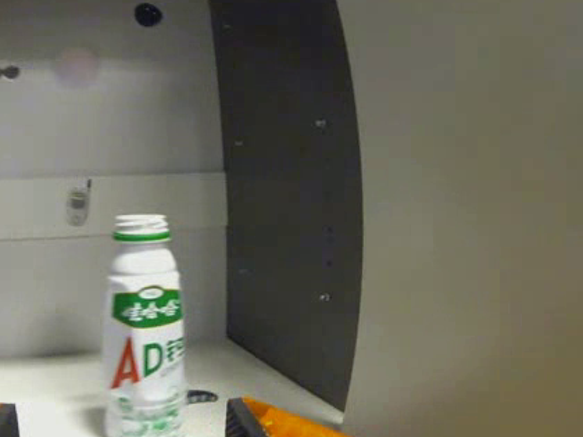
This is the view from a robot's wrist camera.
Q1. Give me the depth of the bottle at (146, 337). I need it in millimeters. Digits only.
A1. 269

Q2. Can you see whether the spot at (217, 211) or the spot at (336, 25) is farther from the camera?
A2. spot at (217, 211)

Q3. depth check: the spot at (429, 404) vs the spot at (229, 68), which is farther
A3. spot at (229, 68)

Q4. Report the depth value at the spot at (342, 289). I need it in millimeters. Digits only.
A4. 366

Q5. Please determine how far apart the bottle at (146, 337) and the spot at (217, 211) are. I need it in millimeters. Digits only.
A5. 302

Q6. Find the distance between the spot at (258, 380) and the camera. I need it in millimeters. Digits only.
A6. 440

